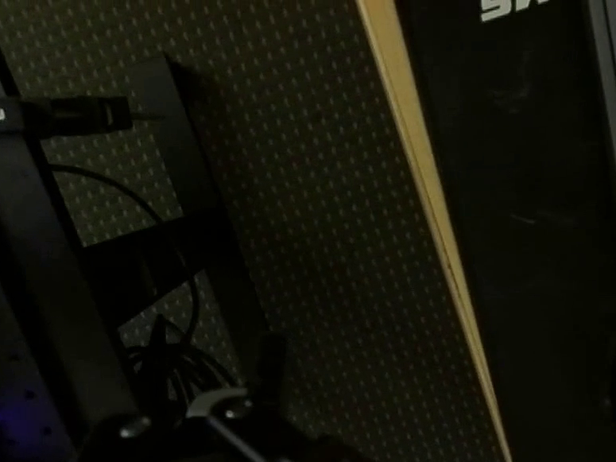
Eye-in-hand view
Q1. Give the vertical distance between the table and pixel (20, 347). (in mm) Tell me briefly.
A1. Its height is 0 mm.

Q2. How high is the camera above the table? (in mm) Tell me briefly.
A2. It's 315 mm up.

